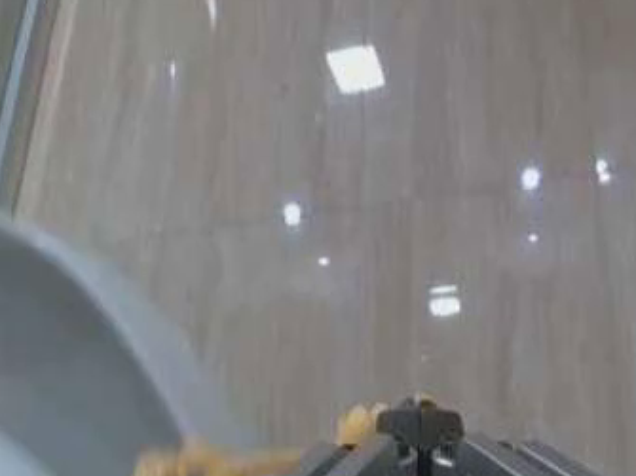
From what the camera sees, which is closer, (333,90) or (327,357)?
(327,357)

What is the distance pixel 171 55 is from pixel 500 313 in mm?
631

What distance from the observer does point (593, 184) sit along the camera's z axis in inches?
28.27

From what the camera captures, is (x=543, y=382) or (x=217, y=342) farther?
(x=217, y=342)

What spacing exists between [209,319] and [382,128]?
12.10 inches

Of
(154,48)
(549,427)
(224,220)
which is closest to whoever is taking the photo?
(549,427)

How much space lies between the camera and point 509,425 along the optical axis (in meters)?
0.67

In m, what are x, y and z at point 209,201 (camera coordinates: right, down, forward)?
(-0.153, -0.039, 0.923)

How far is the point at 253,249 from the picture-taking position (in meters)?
0.87

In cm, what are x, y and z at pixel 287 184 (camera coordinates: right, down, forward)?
(-3.9, -5.7, 88.6)

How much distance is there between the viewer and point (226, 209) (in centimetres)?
91.0

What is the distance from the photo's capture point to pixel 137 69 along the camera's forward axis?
3.488 ft

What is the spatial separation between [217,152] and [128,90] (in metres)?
0.21

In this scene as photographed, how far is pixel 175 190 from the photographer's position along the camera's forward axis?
0.95m

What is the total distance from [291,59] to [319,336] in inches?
13.48

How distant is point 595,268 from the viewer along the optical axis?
0.68m

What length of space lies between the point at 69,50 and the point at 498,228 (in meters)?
0.80

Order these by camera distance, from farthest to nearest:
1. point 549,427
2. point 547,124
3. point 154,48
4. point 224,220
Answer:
1. point 154,48
2. point 224,220
3. point 547,124
4. point 549,427

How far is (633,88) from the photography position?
740 millimetres

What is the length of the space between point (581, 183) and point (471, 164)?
141 millimetres

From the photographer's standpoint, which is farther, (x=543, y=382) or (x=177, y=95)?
(x=177, y=95)

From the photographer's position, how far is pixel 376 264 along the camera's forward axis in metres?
0.80

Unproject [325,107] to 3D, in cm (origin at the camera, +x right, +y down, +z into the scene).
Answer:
(1.4, -14.3, 90.4)
